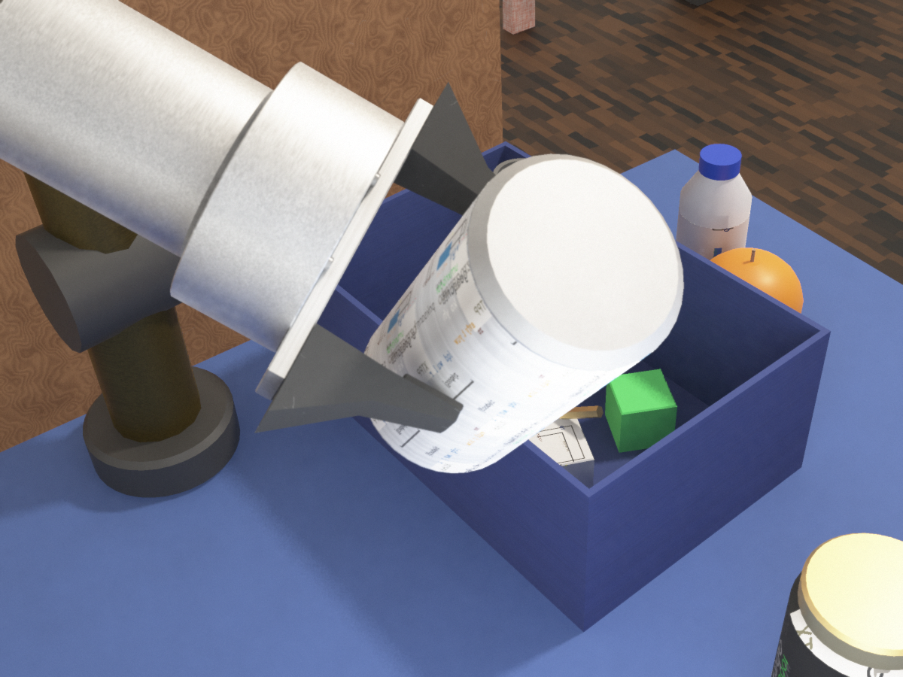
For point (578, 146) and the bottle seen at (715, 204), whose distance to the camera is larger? point (578, 146)
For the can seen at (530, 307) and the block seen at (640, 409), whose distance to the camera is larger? the block
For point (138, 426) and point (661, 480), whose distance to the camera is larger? point (138, 426)
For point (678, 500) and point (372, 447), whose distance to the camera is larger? point (372, 447)
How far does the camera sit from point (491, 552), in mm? 725 millimeters
